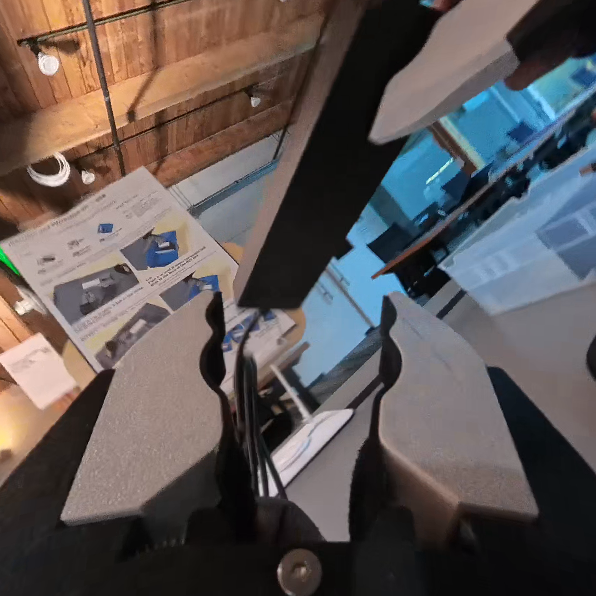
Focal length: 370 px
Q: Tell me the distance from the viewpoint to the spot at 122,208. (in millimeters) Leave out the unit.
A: 685
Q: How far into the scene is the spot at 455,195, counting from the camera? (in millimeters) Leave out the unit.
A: 4185
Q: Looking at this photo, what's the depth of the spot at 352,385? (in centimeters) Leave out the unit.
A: 72.2
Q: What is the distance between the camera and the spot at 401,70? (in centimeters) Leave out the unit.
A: 13.5
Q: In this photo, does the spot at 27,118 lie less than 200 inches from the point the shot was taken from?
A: Yes.
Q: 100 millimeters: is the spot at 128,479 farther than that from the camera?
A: No.
